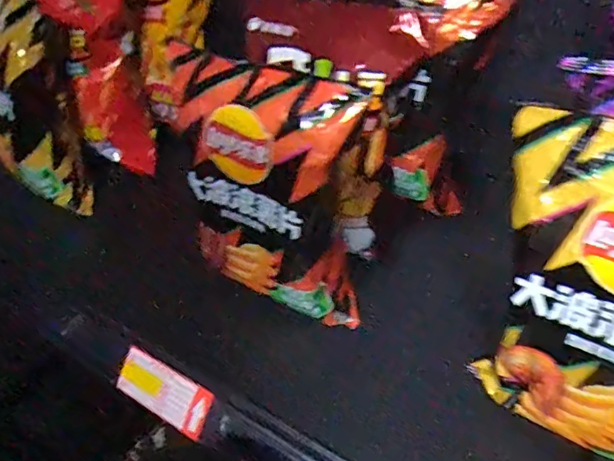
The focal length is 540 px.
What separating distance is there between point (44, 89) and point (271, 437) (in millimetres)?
400

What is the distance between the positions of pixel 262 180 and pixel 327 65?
0.106 meters

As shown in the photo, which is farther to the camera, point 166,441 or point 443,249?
point 443,249

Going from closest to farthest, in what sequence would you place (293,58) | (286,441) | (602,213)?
(602,213), (293,58), (286,441)

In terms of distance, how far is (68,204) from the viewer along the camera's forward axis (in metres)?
0.582

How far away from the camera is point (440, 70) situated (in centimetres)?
46.3

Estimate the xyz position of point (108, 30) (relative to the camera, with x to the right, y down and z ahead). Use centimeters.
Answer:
(-20.4, -20.5, 56.1)

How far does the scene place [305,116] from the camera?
0.342 m

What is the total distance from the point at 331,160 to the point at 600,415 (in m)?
0.219

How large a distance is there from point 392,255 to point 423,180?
0.078m

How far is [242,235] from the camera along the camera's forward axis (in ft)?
1.377

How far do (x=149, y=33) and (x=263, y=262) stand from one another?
0.331m

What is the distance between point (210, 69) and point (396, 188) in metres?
0.202

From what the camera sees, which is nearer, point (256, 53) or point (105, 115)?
point (256, 53)

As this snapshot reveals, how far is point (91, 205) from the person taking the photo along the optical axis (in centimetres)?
60.9

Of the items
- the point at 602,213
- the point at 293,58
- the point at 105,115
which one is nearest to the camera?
the point at 602,213

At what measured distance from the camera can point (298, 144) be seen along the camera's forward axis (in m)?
0.347

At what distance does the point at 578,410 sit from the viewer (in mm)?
318

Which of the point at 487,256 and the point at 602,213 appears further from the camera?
the point at 487,256

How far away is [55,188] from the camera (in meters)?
0.561

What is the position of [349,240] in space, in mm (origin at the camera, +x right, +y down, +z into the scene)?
(35, 8, 452)

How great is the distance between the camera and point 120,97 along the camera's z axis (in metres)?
0.591

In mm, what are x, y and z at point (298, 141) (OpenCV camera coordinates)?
(-5, -56, 346)
